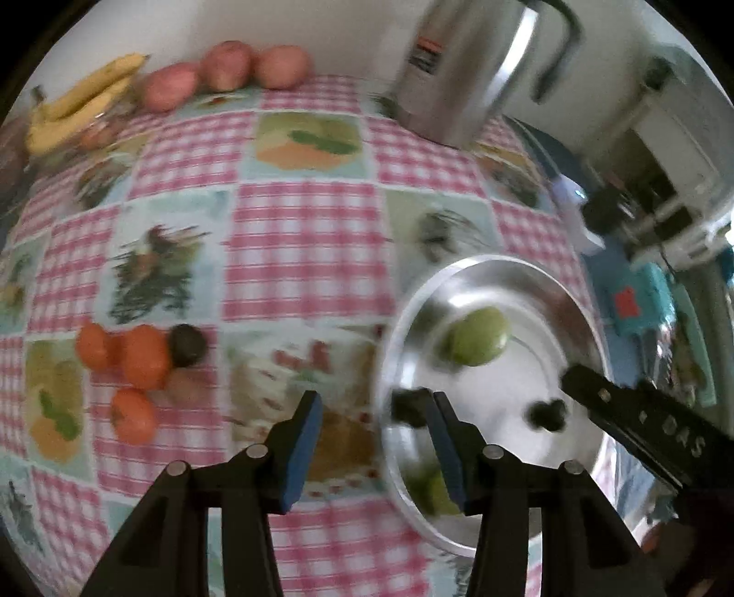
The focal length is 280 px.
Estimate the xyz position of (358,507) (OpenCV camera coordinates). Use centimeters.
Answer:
(-0.9, 12.1, 15.6)

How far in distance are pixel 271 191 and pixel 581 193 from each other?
1.331 feet

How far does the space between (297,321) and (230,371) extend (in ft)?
0.186

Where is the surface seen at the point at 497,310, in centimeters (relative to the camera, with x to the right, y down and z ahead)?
(8.9, -0.9, 18.5)

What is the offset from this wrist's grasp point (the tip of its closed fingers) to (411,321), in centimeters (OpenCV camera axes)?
(2.4, -3.6, 4.0)

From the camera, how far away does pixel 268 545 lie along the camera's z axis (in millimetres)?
43

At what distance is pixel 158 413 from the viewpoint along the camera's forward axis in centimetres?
14.2

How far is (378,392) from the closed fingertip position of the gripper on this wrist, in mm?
20

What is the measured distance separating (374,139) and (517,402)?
11.38 inches

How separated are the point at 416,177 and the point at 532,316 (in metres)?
0.172

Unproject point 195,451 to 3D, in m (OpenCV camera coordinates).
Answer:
(-0.114, 0.082, 0.143)

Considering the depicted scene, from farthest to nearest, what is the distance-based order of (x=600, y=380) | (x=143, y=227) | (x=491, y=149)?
(x=491, y=149)
(x=143, y=227)
(x=600, y=380)

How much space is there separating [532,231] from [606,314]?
0.154 metres

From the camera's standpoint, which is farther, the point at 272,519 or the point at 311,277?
the point at 311,277

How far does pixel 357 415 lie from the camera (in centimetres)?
17.5

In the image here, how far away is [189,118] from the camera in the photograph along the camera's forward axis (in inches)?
8.36

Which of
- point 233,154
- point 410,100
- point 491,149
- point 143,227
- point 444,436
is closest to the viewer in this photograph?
point 444,436

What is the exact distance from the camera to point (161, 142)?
195mm

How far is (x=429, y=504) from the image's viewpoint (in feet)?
0.500

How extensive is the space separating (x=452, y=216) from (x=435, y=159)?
0.082 m

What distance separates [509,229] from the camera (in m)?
0.259

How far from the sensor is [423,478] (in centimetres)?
16.6

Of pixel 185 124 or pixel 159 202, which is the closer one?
pixel 159 202

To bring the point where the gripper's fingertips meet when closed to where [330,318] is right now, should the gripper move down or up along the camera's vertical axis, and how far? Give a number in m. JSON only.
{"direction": "up", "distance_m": 0.038}

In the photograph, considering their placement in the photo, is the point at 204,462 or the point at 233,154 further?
the point at 233,154

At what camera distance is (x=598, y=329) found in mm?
259

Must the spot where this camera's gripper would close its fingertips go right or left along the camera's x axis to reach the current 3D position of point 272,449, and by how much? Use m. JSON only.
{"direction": "left", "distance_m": 0.029}
